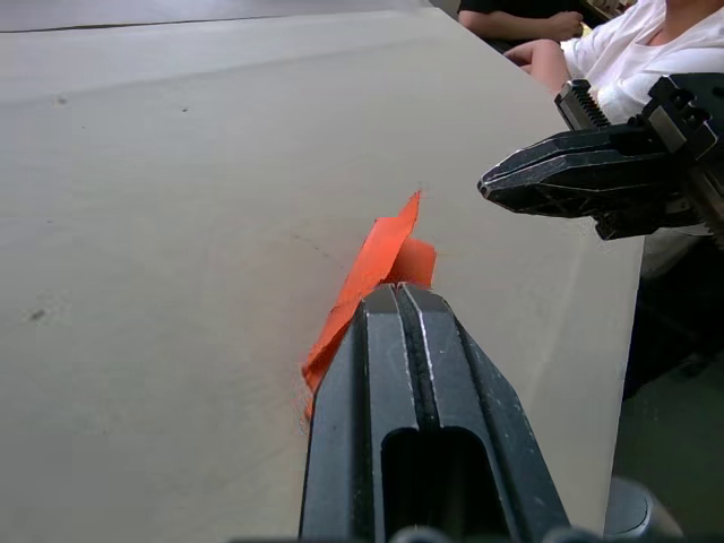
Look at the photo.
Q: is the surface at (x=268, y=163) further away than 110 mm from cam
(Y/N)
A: Y
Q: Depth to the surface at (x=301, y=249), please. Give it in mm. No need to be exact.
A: About 236 mm
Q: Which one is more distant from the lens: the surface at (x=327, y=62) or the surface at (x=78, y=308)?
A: The surface at (x=327, y=62)
